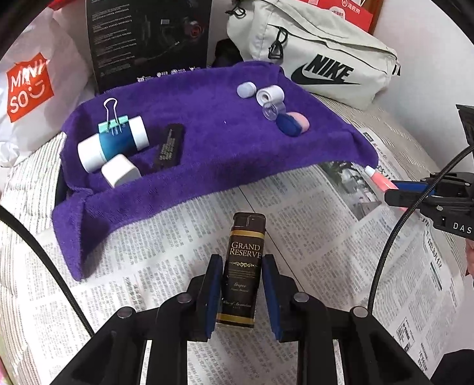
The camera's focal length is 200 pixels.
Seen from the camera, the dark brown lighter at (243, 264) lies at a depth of 4in.
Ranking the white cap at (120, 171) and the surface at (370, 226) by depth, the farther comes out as the surface at (370, 226).
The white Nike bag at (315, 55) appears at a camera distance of 11in.
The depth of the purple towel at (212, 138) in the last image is 8in.
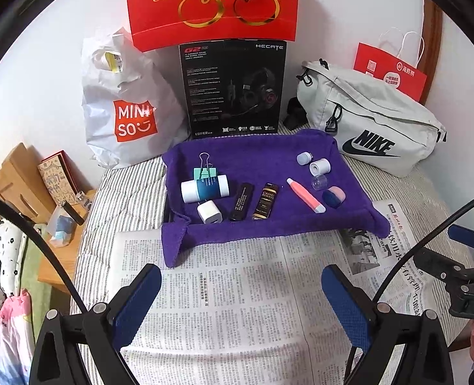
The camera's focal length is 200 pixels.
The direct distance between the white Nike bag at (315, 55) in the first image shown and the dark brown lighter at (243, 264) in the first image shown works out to 14in.
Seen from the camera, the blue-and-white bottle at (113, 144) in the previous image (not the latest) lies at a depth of 6in.
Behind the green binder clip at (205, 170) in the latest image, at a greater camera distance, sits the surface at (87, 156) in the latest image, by 7in.
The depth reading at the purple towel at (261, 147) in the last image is 16in.
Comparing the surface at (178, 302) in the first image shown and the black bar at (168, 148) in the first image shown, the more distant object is the black bar at (168, 148) in the first image shown.
